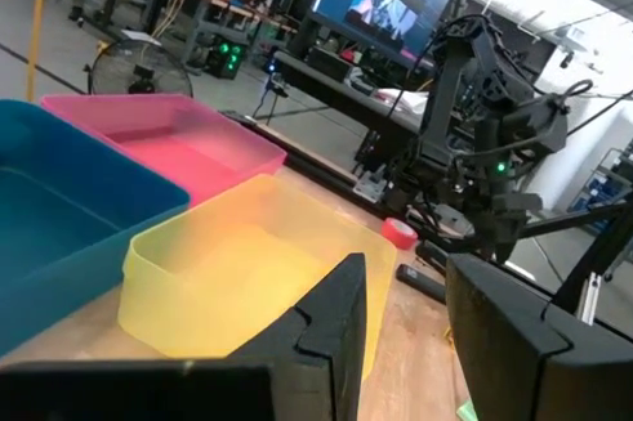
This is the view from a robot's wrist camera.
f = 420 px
In this photo, the way the blue bin at column 53, row 200 must go, left or right, to reach the yellow bin at column 222, row 267 is right.
Gripper direction (vertical, image) to get away from the yellow bin at column 222, row 267: up.
For the yellow bin at column 222, row 267 versus the blue bin at column 53, row 200 in the camera frame, the vertical direction is down.
